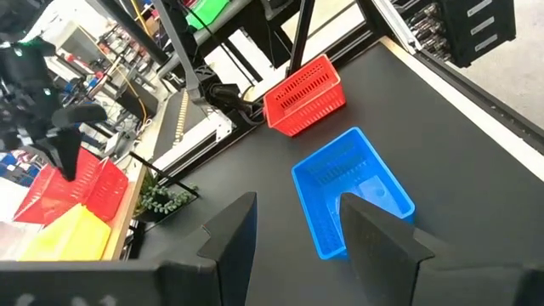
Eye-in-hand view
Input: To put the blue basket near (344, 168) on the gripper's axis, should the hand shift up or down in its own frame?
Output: down
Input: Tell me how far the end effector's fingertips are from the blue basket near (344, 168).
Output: 12.6 inches
